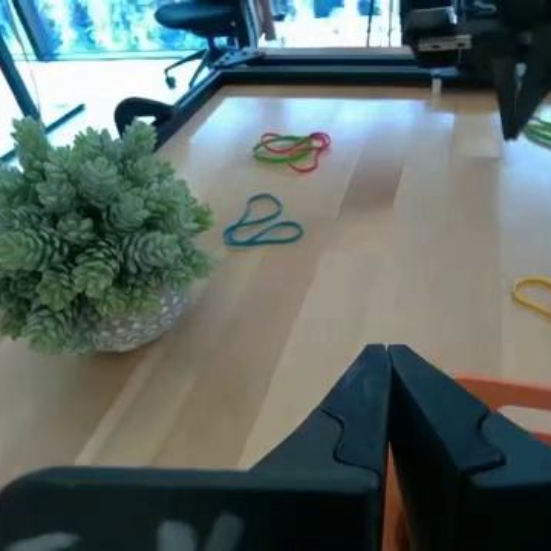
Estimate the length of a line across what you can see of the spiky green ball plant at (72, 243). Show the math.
Actual span ≈ 12.5 cm
Edge pixels: (70, 351), (76, 135)
Apparent span = √((76 − 70)² + (351 − 135)²) = 216 px
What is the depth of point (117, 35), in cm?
339.2
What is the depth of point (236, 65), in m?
0.733
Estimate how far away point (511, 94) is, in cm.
35.6
